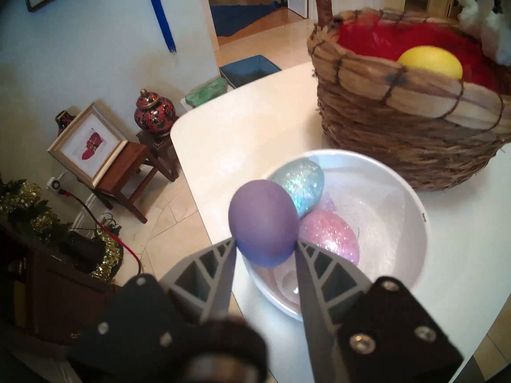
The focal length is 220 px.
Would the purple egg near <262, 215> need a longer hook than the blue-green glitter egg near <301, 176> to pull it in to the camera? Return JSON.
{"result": "no"}

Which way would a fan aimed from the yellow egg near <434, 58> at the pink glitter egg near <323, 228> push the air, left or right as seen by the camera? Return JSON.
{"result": "left"}

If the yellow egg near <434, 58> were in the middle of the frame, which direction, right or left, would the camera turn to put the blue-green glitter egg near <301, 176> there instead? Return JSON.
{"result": "left"}

